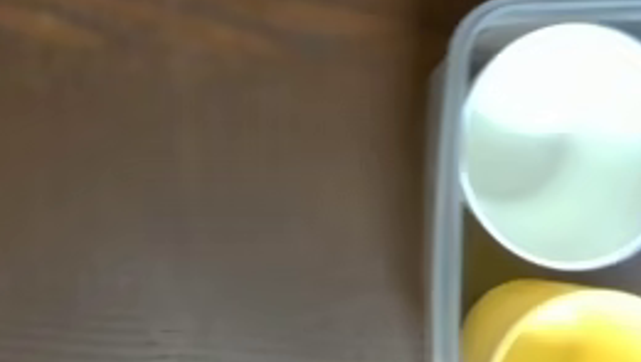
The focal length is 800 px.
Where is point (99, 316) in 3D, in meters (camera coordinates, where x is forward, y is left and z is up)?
(0.340, 0.095, -0.058)

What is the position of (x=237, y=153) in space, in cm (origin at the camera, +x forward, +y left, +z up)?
(34.0, 3.5, 1.1)

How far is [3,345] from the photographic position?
0.338 metres

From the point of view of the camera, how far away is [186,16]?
13.22 inches

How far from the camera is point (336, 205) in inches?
13.53

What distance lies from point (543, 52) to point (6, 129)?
8.54 inches

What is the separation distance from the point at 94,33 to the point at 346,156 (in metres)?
0.117

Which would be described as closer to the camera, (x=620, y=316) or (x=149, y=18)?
(x=620, y=316)

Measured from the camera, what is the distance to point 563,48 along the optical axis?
257mm

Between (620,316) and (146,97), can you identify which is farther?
(146,97)

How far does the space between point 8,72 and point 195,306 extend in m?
0.125

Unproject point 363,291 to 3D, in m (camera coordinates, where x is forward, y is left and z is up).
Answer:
(0.346, -0.018, -0.048)

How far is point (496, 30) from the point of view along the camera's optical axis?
258 mm

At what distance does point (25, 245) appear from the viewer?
33.7 cm

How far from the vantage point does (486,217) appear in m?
0.260

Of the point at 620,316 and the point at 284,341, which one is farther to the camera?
the point at 284,341

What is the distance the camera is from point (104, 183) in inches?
13.29

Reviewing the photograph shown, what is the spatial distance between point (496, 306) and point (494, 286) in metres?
0.046

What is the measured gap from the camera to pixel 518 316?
0.265 metres

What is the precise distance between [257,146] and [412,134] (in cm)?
6.6

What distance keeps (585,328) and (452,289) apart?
0.322 ft
